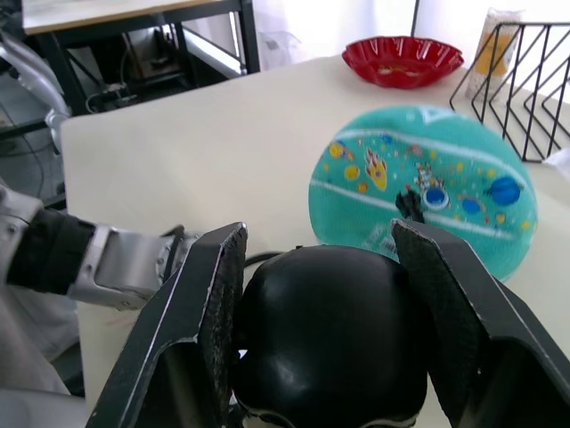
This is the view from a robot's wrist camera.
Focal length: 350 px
Operator: Could you estimate how far pixel (x=473, y=104) is from the camera?
Robot: 59.5 cm
Operator: Looking at this photo, what's the depth of the black handle located at (x=410, y=206)?
Robot: 27.1 cm
Operator: How far back from the lens is pixel (x=434, y=195)?
Robot: 27.4 cm
Operator: Please report the distance between the lens and pixel (x=477, y=321).
Robot: 5.9 cm
Operator: whats closer to the camera pixel (x=311, y=289) or pixel (x=359, y=218)
Robot: pixel (x=311, y=289)
Operator: Tell me the distance between the camera and pixel (x=329, y=174).
Robot: 31.1 cm
Operator: Work out how far pixel (x=339, y=374) is from the camera's viewpoint.
Robot: 6.4 cm
Operator: Can you estimate how far pixel (x=434, y=195) is from the black handle located at (x=410, y=206)?
Robot: 2.2 cm
